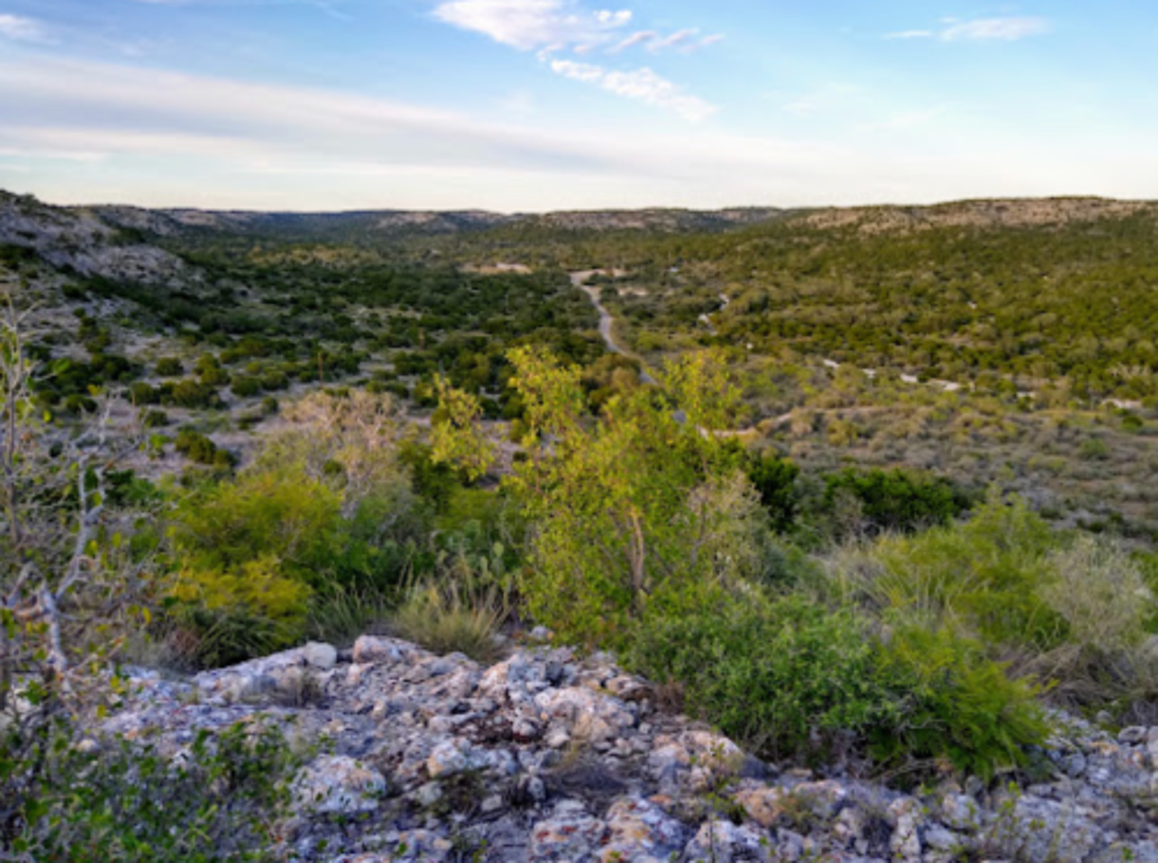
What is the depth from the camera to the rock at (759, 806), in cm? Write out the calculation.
Edge pixels: (735, 800), (781, 800)
Actual span parallel to the image plane ≈ 19.2 cm
Span in pixels = 781 - 735 = 46 px
Focal length ≈ 760 px
Distance from the camera = focal length · actual span / span in pixels = 760 · 19.2 / 46 = 317.2 cm
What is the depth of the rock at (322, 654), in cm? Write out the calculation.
Edge pixels: (302, 655), (337, 655)
Actual span parallel to the image plane ≈ 22.2 cm
Span in pixels = 337 - 302 = 35 px
Distance from the camera = focal length · actual span / span in pixels = 760 · 22.2 / 35 = 482.1 cm
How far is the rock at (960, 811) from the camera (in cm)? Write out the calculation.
Edge pixels: (939, 811), (980, 811)
Actual span parallel to the image plane ≈ 17.2 cm
Span in pixels = 980 - 939 = 41 px
Distance from the camera = focal length · actual span / span in pixels = 760 · 17.2 / 41 = 318.8 cm
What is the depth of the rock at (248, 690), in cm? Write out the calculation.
Edge pixels: (225, 692), (276, 687)
Actual span parallel to the image plane ≈ 28.7 cm
Span in pixels = √((276 - 225)² + (692 - 687)²) = 51 px
Distance from the camera = focal length · actual span / span in pixels = 760 · 28.7 / 51 = 427.7 cm
